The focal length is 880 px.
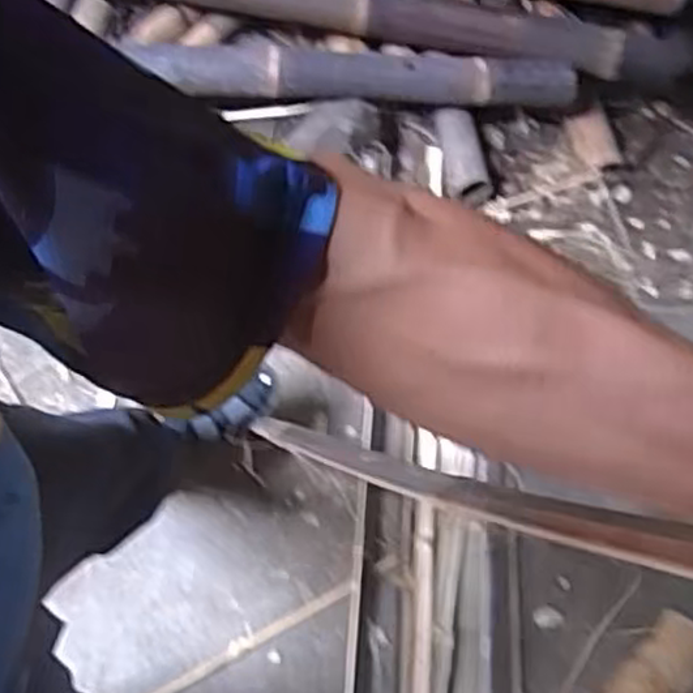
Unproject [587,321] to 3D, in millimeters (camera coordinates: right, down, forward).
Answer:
(68, -7, 254)

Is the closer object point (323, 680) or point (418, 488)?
point (418, 488)

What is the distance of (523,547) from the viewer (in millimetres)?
1273

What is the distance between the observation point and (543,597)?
1.25m

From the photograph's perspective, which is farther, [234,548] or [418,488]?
[234,548]

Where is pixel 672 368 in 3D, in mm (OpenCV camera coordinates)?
(89, 6, 248)

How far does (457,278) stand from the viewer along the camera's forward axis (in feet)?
0.85

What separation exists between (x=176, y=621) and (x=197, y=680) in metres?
0.08

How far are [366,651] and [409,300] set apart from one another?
103.5cm

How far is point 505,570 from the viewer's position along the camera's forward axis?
1.26 m

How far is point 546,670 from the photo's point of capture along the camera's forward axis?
122.3 centimetres

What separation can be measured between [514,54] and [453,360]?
1.36m

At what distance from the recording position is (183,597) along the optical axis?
3.912 ft

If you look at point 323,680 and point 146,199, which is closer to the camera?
point 146,199

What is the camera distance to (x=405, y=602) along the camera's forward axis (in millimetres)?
1219

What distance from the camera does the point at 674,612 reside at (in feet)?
4.08

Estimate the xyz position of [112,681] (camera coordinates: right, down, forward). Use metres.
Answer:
(-0.303, 0.433, 1.128)

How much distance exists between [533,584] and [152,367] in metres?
1.08

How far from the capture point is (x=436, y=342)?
26.4 cm

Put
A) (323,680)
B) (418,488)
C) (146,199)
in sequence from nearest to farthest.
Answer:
1. (146,199)
2. (418,488)
3. (323,680)

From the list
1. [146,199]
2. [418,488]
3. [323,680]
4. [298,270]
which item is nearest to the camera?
[146,199]

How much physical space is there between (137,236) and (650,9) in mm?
1662

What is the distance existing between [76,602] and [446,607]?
1.639ft
